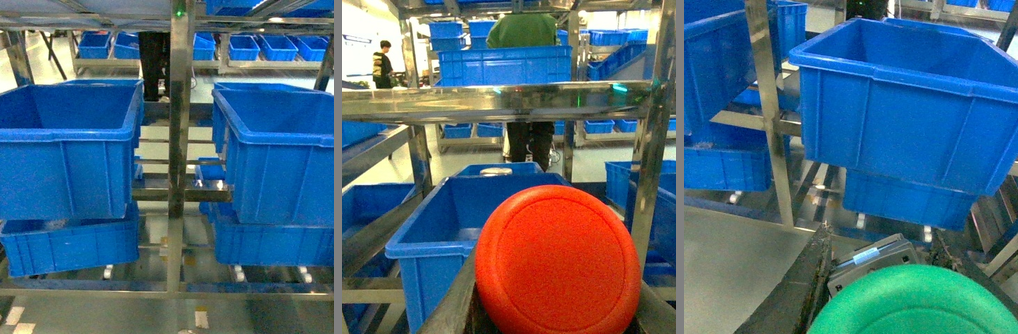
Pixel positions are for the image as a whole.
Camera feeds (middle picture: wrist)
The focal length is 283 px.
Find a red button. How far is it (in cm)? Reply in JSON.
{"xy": [558, 259], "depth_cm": 6.3}
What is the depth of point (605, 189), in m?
1.337
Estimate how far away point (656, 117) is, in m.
0.467
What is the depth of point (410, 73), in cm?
111.5
